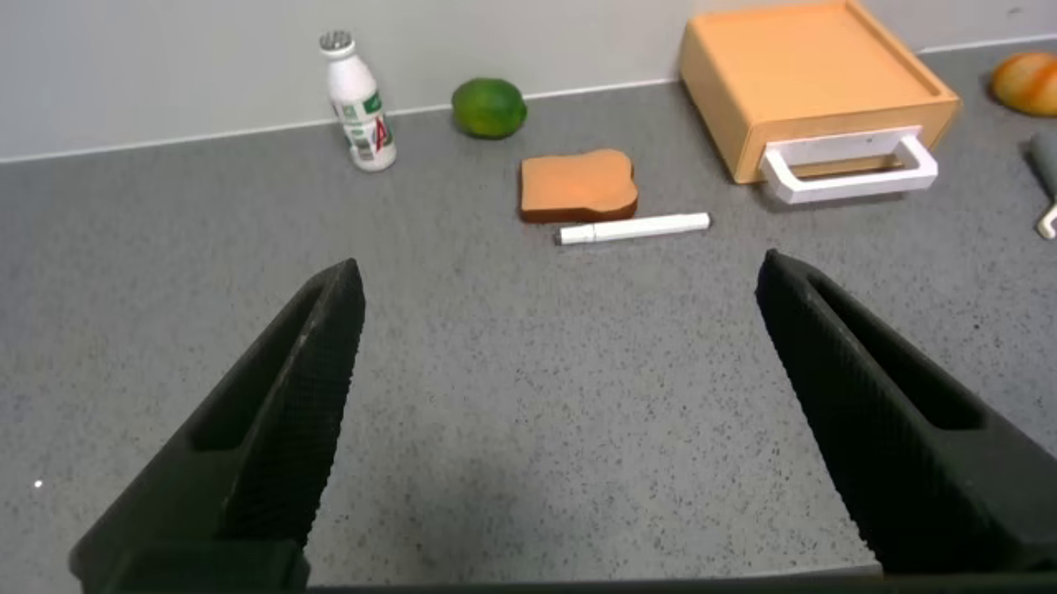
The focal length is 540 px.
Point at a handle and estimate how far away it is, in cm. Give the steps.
Location: (823, 149)
Opposite edges: (764, 175), (930, 156)
Size in the image = sqrt((930 - 764)**2 + (175 - 156)**2) = 167 px
Actual size ~ 15.1 cm
Depth = focal length * actual size / size in the image = 540 * 15.1 / 167 = 48.8 cm
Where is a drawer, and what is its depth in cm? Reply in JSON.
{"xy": [820, 99], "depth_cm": 50.5}
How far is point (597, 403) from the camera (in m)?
0.414
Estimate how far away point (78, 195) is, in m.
0.619
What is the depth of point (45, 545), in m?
0.378
